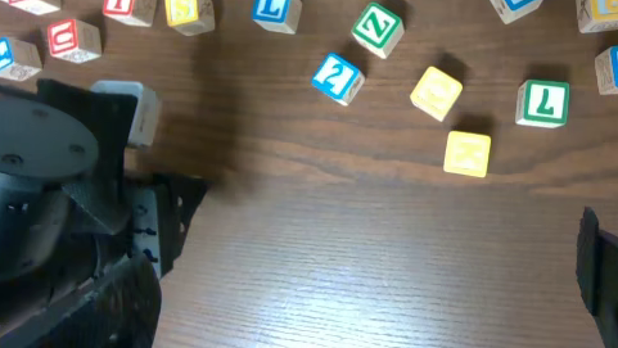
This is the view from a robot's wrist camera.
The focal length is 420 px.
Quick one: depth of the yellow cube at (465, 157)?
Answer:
307 millimeters.
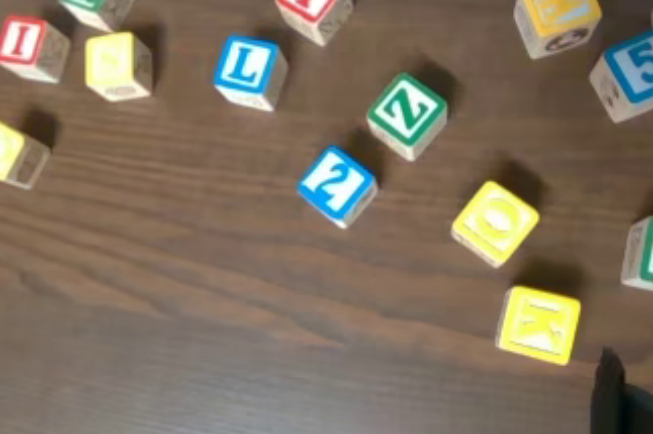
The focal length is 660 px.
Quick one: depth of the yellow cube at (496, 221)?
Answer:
313 millimeters.
